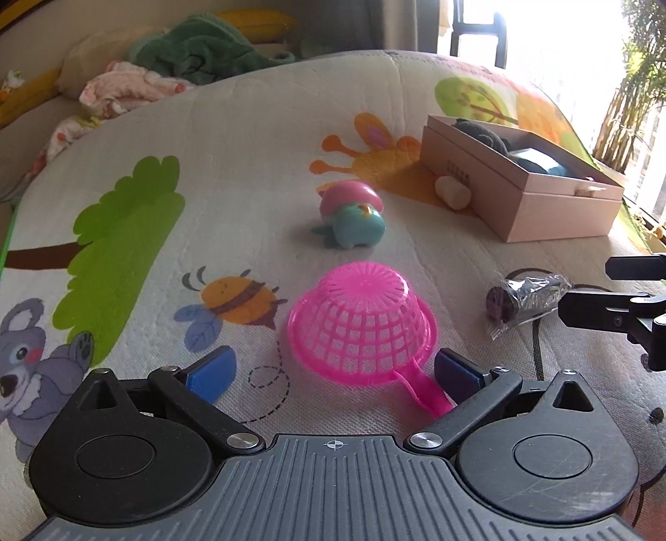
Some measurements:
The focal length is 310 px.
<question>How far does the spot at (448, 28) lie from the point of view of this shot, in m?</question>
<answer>about 1.087 m</answer>
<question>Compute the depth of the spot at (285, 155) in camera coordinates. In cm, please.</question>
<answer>about 35.6 cm</answer>
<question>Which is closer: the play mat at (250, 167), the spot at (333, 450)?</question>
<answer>the spot at (333, 450)</answer>
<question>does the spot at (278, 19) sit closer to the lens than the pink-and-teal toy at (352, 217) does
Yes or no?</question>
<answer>no</answer>
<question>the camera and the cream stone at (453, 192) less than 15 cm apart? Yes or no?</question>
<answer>no</answer>
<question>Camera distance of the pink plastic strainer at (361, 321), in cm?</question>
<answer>about 13.2 cm</answer>
